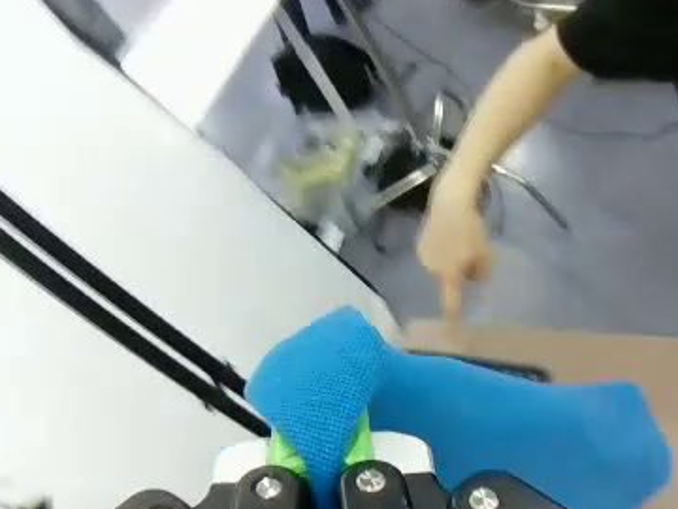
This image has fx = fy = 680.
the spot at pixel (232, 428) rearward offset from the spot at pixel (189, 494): 0.17 m
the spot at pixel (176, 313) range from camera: 1.28 m
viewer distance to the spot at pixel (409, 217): 2.43 m
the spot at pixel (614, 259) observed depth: 1.95 m
